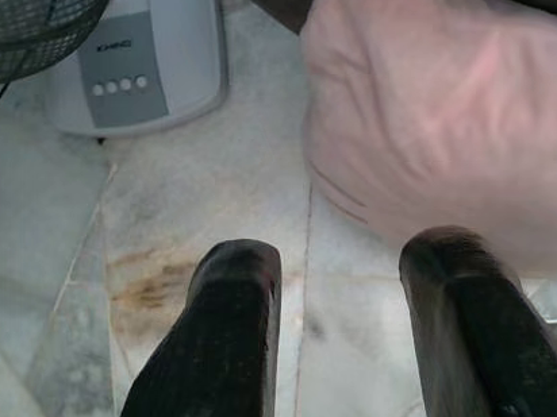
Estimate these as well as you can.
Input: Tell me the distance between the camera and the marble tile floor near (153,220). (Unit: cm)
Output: Around 68.0 cm.
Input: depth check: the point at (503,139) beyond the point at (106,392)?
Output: No.
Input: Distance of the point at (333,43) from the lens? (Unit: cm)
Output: Around 33.9 cm.
